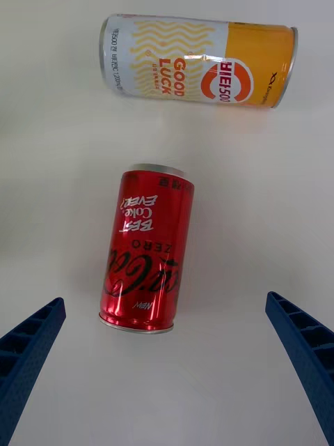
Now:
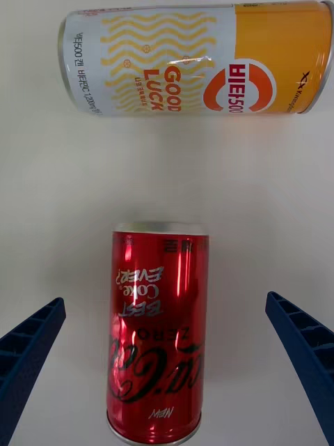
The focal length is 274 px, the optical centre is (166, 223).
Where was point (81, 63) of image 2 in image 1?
[115, 49]
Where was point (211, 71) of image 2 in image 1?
[208, 65]
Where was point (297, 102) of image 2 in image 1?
[269, 96]
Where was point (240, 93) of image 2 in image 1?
[227, 83]
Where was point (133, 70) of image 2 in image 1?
[152, 58]
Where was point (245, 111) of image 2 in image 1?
[231, 100]
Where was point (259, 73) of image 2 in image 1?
[241, 70]
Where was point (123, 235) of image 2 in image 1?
[130, 173]
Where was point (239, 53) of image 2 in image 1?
[228, 54]
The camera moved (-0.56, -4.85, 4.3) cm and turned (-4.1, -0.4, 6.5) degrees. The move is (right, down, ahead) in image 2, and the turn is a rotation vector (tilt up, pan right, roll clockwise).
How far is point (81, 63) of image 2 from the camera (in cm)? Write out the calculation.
Match in image 1: (115, 49)
Lens distortion: small
Corrected for the turn = (115, 49) rotated by (4.1, 0.4, -6.5) degrees = (93, 28)
Parallax in y = 28 - 63 = -35 px
Pixels from centre = 28 - 223 = -195 px
Depth = (focal length × move down - pixels from centre × move ahead) / parallax = (274 × (-4.85) - (-195) × 4.3) / (-35) = (-1328.9 - (-838.5)) / (-35) = -490.4 / (-35) = 14.0 cm
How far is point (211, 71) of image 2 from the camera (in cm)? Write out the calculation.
Match in image 1: (208, 65)
Lens distortion: small
Corrected for the turn = (208, 65) rotated by (4.1, 0.4, -6.5) degrees = (192, 33)
Parallax in y = 33 - 71 = -38 px
Pixels from centre = 33 - 223 = -190 px
Depth = (focal length × move down - pixels from centre × move ahead) / parallax = (274 × (-4.85) - (-190) × 4.3) / (-38) = (-1328.9 - (-817)) / (-38) = -511.9 / (-38) = 13.5 cm
